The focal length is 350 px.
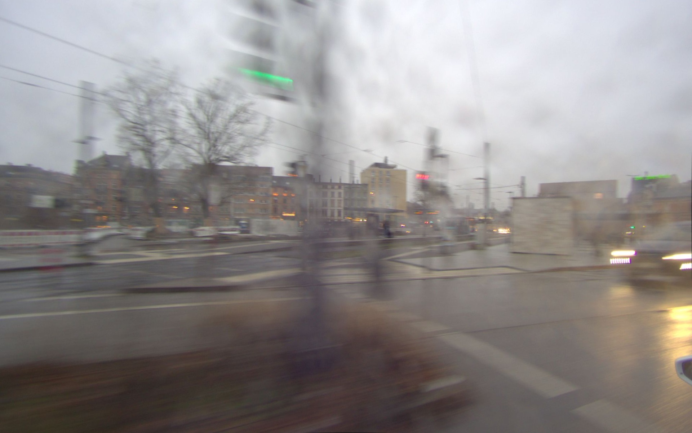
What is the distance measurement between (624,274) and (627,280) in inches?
7.3

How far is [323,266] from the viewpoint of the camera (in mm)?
2972

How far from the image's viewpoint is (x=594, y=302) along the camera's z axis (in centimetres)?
661

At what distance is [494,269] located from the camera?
11836 millimetres

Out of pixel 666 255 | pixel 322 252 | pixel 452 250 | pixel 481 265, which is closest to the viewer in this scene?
pixel 322 252

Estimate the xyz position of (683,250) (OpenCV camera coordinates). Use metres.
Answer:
(8.66, 0.78, 9.18)

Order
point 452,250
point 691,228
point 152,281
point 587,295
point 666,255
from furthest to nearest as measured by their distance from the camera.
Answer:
1. point 452,250
2. point 666,255
3. point 691,228
4. point 152,281
5. point 587,295

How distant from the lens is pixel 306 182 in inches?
463

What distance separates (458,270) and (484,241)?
1463cm

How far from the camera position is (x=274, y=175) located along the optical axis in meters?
11.4

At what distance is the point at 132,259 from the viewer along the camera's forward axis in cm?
1416

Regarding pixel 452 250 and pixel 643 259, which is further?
pixel 452 250

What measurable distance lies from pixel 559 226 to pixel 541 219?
2.79 ft

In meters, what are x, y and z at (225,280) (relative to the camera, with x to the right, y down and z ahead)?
(-3.04, 1.46, 8.74)

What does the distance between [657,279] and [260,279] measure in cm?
1078

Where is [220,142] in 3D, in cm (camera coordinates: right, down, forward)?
(-1824, -1052, 5058)

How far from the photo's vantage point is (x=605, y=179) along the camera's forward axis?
4757 cm

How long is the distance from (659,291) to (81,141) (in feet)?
69.3

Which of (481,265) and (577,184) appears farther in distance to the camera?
(577,184)

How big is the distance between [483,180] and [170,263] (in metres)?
20.5

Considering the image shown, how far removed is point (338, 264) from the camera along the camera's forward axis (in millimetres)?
2970

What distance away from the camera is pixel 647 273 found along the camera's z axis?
976cm

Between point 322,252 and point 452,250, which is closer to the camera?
point 322,252
